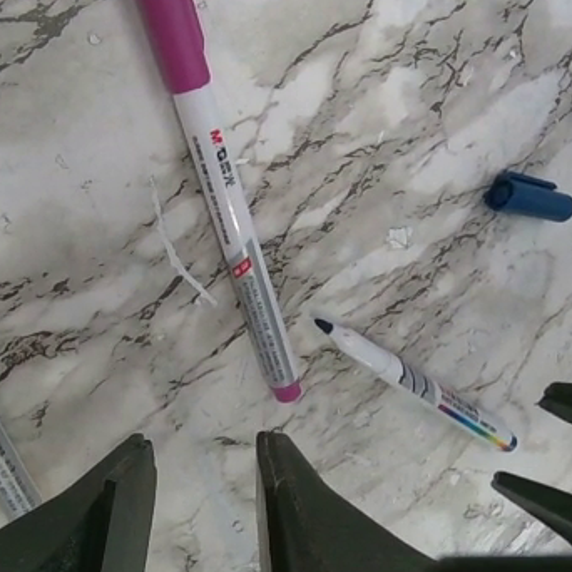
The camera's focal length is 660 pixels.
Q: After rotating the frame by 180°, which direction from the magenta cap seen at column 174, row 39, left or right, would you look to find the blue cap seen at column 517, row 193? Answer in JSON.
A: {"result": "left"}
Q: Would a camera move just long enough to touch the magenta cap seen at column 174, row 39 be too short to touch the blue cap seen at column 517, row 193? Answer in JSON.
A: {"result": "yes"}
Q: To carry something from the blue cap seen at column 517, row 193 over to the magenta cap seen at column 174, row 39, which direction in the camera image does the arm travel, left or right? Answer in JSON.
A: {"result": "left"}
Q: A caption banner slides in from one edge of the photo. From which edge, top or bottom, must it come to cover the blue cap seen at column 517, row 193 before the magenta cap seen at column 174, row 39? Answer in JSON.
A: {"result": "bottom"}
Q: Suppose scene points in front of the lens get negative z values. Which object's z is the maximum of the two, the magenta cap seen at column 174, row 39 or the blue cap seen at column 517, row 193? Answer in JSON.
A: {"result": "the magenta cap"}
